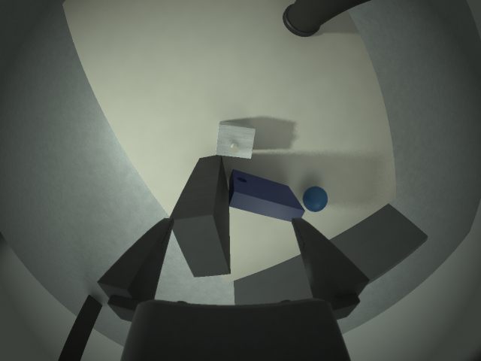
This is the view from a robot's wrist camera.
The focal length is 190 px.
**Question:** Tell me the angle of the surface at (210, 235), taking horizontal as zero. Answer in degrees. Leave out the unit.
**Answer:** 0

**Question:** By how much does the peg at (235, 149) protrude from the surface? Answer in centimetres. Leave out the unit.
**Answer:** 2.5

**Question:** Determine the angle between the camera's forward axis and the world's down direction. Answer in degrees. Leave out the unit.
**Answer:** 23

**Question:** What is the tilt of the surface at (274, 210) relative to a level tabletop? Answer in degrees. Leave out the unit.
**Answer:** 0

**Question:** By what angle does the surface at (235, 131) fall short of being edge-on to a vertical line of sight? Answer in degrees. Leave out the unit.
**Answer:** 90

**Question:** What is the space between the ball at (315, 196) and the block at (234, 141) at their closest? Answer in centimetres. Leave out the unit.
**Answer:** 17.8

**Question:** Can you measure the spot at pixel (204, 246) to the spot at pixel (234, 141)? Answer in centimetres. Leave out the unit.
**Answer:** 20.8

